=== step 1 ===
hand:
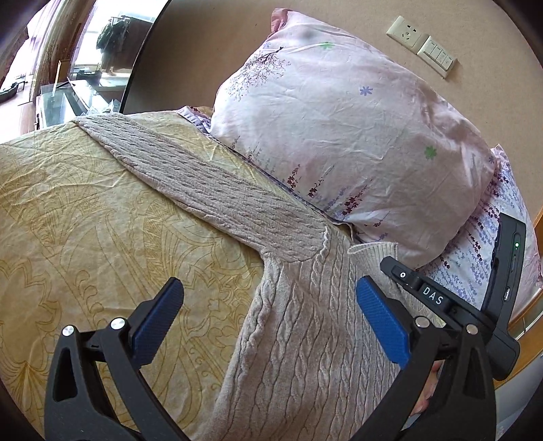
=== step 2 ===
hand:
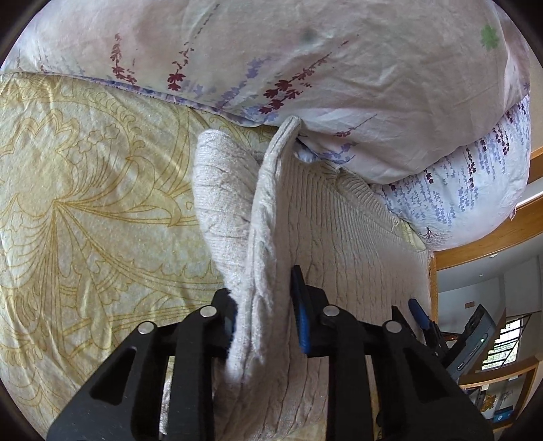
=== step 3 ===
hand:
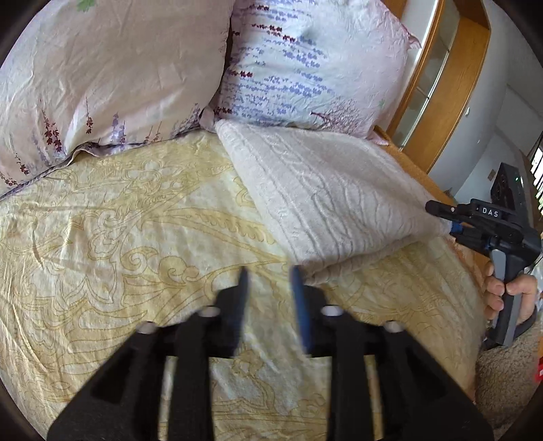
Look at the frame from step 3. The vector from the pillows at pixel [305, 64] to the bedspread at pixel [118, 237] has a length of 13 inches.
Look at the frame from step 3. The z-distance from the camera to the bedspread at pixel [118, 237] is 5 inches.
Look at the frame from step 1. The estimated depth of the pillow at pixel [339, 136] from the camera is 10 inches.
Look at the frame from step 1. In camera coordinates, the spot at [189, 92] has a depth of 19 inches.
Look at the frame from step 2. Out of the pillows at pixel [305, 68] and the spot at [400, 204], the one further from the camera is the spot at [400, 204].
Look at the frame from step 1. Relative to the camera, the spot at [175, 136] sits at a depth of 12 inches.
